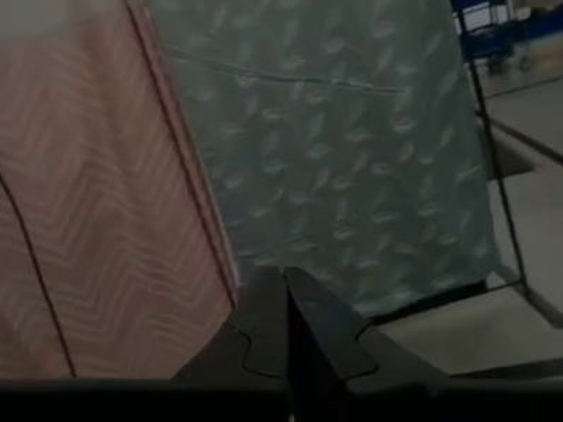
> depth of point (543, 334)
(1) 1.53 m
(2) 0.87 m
1
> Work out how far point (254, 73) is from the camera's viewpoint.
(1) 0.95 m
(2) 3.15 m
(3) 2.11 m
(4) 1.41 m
4
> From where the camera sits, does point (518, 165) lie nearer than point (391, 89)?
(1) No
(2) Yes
1
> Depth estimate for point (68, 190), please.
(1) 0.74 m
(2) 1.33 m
2
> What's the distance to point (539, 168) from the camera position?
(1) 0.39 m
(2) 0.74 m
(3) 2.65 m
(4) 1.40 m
3
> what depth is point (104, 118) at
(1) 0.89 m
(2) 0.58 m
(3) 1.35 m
3
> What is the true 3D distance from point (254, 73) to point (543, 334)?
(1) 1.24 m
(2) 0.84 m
1
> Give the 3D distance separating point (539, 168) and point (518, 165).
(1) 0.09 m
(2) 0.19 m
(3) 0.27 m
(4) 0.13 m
4
